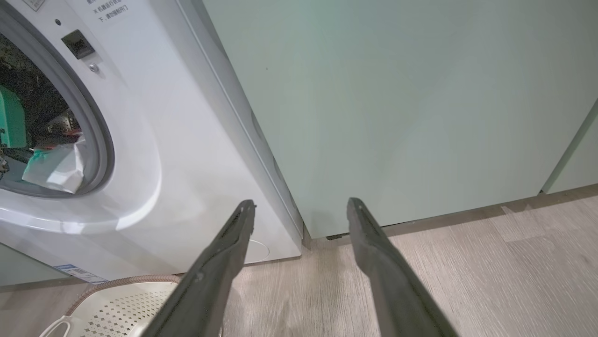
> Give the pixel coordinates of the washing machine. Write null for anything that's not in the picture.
(187, 155)
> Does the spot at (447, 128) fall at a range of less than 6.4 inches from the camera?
Nope.
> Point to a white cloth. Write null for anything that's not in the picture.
(56, 169)
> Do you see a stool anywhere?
Nope.
